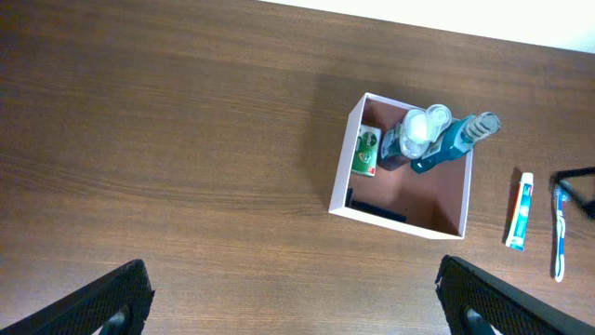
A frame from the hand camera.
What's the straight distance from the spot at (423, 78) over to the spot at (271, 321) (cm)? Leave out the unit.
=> 53.6
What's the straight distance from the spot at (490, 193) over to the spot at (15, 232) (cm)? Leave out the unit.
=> 81.0
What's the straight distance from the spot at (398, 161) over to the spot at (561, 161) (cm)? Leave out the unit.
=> 38.0
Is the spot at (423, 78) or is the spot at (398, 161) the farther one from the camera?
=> spot at (423, 78)
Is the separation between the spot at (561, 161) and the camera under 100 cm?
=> yes
